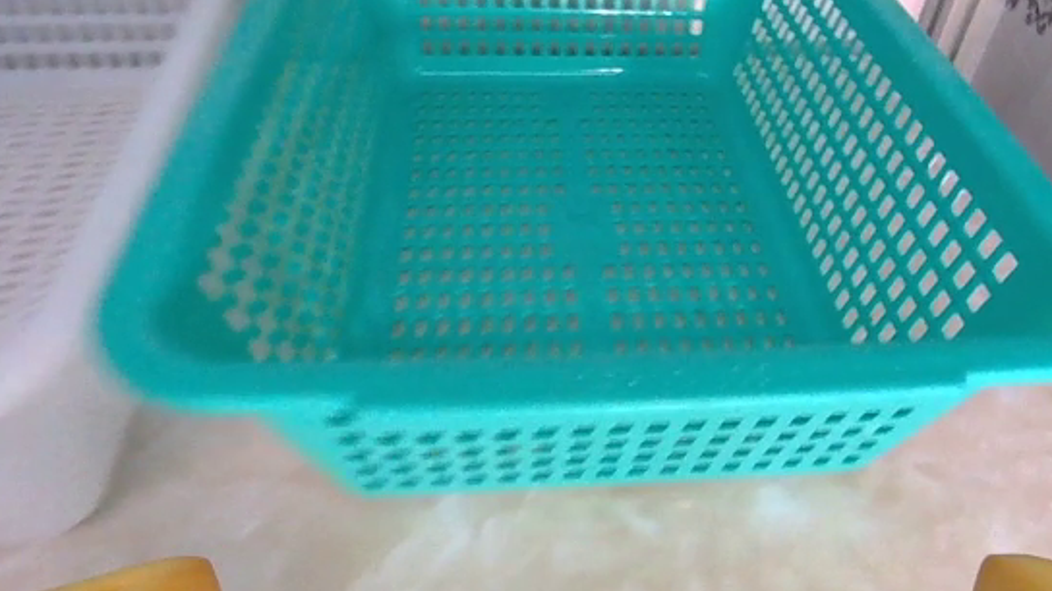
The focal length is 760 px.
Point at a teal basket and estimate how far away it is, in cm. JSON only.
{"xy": [565, 180], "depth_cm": 38.6}
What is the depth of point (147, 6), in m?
0.398
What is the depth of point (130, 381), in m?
0.161
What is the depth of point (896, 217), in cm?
28.8
